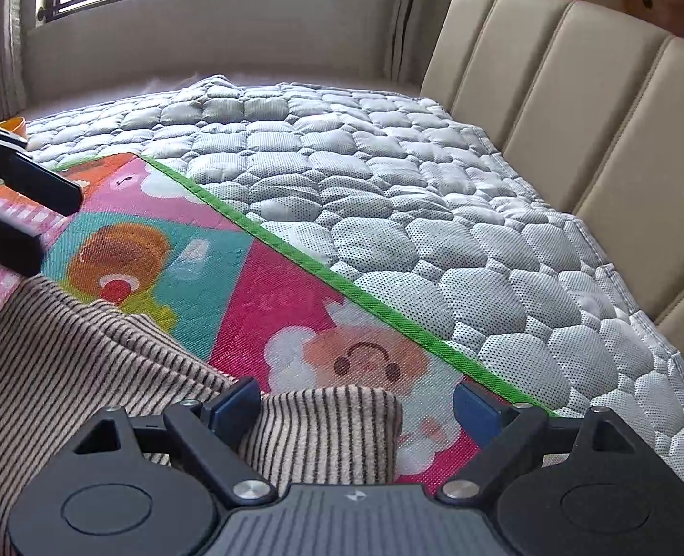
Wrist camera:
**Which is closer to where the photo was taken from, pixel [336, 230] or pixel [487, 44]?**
Pixel [336, 230] is the nearer one.

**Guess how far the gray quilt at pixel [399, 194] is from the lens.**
41.4 cm or so.

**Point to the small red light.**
There isn't a small red light in this view.

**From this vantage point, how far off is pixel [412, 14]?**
Around 124.0 cm.

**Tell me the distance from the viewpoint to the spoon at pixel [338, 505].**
I can't find the spoon in this picture.

